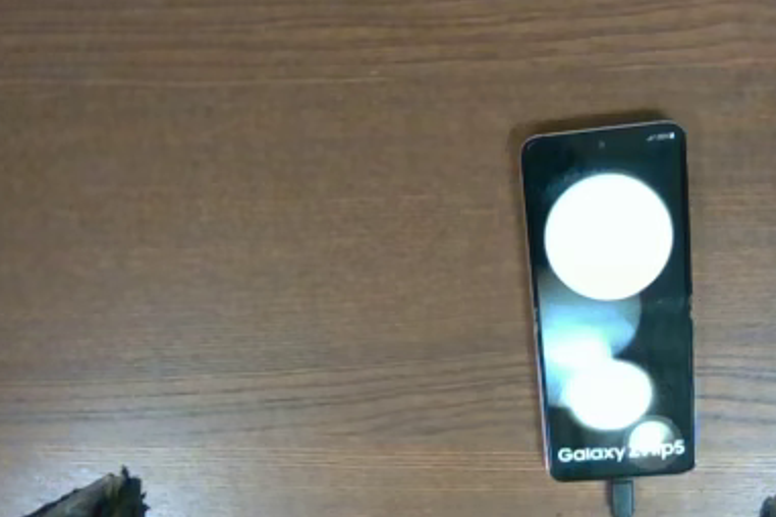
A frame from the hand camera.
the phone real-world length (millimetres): 162
